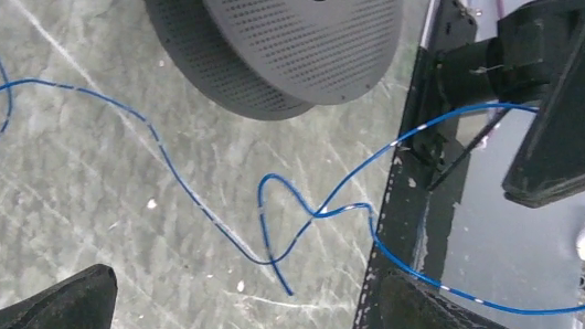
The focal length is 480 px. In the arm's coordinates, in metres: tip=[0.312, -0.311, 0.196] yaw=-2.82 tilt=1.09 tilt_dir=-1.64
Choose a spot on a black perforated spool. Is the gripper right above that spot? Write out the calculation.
Black perforated spool: pixel (205, 59)
Going straight down, the gripper lands at: (83, 265)
Offset right in the image ≈ 0.078 m
Offset up in the image ≈ 0.148 m
Image right, in the arm's axes = (cos(yaw), sin(yaw)) = (cos(-2.82), sin(-2.82)) = (-0.949, -0.316)
Image up, in the arm's axes = (-sin(yaw), cos(yaw)) = (0.316, -0.949)
Move = offset right · image right + offset up · image up = 0.078 · (-0.949, -0.316) + 0.148 · (0.316, -0.949) = (-0.027, -0.165) m
New position = tip + move = (0.312, -0.311) + (-0.027, -0.165) = (0.285, -0.476) m
Length of the move = √((-0.027)² + (-0.165)²) = 0.167 m
Lined up (within 0.02 m)? 0.167 ≥ 0.02, so no
